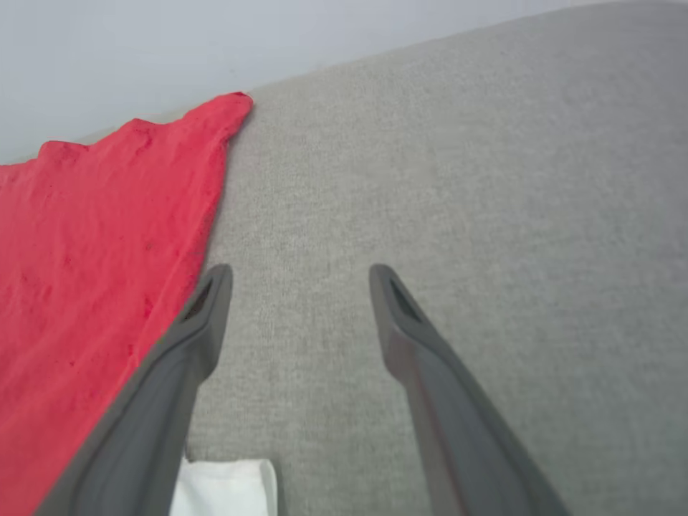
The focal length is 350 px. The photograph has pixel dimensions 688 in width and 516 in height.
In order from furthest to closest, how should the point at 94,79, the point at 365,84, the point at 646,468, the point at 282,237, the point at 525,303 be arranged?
the point at 94,79 → the point at 365,84 → the point at 282,237 → the point at 525,303 → the point at 646,468

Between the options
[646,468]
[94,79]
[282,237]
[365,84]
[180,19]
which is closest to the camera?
[646,468]

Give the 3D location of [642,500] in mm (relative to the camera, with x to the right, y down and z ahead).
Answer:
(106, 86, 130)

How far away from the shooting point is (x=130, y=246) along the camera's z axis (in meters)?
0.23

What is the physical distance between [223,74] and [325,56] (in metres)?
0.16

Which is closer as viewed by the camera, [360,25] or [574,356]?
[574,356]

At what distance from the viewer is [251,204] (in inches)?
8.99

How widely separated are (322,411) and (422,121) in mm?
198

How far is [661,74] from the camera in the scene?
24.3 centimetres

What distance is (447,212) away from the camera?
0.20m

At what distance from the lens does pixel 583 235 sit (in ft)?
0.60

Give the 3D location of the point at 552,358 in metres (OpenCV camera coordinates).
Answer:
(0.087, 0.042, 0.157)

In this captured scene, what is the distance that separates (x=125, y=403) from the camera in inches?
2.29

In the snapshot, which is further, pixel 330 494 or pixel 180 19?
pixel 180 19

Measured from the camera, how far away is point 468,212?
20.0cm

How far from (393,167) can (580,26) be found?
8.47 inches

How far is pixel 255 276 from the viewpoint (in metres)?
0.20

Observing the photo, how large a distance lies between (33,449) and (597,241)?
312 millimetres

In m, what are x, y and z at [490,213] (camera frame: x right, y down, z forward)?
(0.078, -0.024, 0.198)

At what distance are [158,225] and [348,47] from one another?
0.41 metres

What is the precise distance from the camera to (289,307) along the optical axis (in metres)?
0.18

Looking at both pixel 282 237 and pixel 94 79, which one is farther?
pixel 94 79

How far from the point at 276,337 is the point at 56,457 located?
13.2cm
